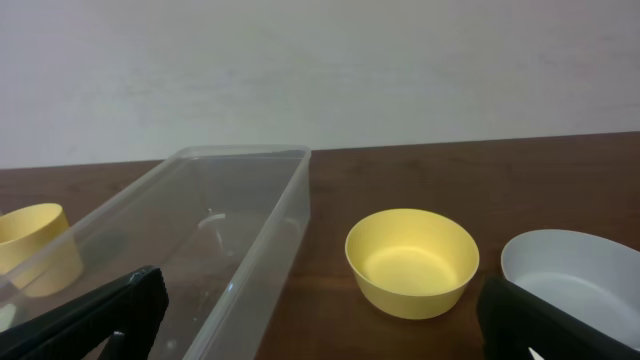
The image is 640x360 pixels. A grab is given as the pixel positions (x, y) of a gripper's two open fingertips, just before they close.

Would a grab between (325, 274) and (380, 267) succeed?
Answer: Yes

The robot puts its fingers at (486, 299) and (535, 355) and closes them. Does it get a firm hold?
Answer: No

